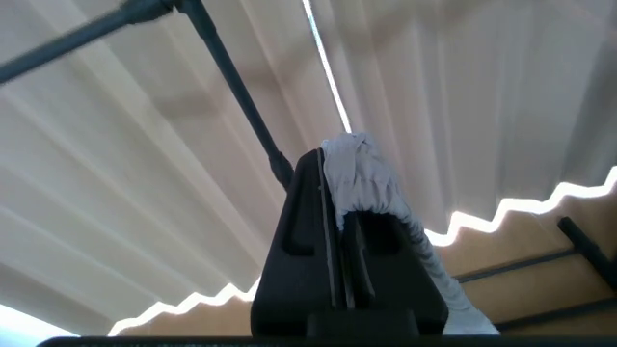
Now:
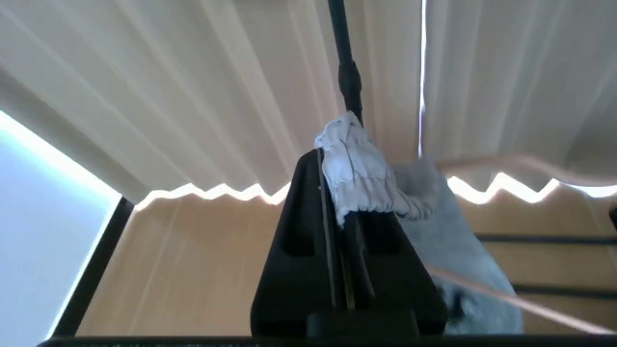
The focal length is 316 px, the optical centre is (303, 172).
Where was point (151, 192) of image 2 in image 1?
[116, 323]
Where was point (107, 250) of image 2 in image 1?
out of view
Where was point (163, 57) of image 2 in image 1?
[110, 183]
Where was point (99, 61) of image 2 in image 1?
[44, 200]
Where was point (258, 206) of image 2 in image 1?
[236, 306]
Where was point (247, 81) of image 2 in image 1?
[197, 187]
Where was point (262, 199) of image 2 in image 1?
[238, 298]
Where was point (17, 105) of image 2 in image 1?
out of view
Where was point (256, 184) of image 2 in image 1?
[229, 284]
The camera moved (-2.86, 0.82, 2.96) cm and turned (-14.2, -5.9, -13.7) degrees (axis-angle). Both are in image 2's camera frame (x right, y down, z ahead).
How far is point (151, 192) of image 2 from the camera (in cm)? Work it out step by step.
Same point in image 1: (116, 323)
Lens distortion: small
Without the rotation = (116, 323) rotated by (14.2, 5.9, 13.7) degrees = (150, 193)
Disparity in x = 150 − 151 = -1 px, too small to triangulate
Estimated depth ≈ 149.1 cm
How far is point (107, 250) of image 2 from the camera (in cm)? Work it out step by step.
Same point in image 1: out of view, so can't triangulate
Estimated depth ≈ 142.7 cm
